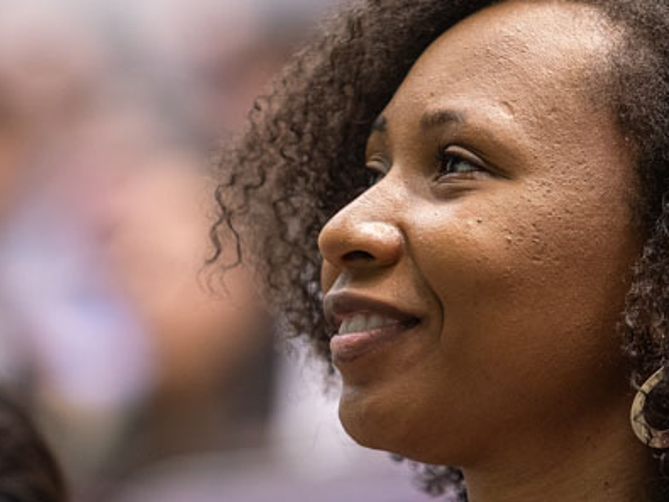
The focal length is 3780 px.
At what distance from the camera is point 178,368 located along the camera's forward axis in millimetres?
7509

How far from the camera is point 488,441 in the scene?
2715 mm

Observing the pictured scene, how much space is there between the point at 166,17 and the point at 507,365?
7.32 m

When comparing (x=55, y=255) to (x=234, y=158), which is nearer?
(x=234, y=158)

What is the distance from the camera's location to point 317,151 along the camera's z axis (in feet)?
10.9

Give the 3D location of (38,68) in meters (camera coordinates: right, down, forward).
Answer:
(-0.74, -0.45, 9.43)

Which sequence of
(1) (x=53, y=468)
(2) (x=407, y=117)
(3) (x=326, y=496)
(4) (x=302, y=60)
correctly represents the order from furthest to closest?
(3) (x=326, y=496) → (1) (x=53, y=468) → (4) (x=302, y=60) → (2) (x=407, y=117)

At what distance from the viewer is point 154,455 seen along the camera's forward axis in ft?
24.9

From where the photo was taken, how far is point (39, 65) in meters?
9.44

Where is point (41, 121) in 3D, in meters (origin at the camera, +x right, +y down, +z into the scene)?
(-0.71, -0.32, 9.24)

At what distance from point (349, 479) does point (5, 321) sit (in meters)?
1.79

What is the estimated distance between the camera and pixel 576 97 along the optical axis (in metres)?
2.75

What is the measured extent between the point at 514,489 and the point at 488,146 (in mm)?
253

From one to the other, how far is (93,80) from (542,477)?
6.80 m

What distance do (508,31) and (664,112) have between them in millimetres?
196

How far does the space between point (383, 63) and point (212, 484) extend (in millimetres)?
3940

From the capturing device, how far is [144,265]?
789 centimetres

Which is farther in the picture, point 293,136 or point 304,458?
point 304,458

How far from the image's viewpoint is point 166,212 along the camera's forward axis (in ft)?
26.8

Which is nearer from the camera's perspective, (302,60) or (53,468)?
(302,60)

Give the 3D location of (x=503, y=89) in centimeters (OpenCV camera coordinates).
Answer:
(12, -12, 279)

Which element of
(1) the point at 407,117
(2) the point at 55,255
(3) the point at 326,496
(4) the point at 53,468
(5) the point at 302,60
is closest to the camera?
(1) the point at 407,117

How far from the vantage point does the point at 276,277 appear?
3.42 metres
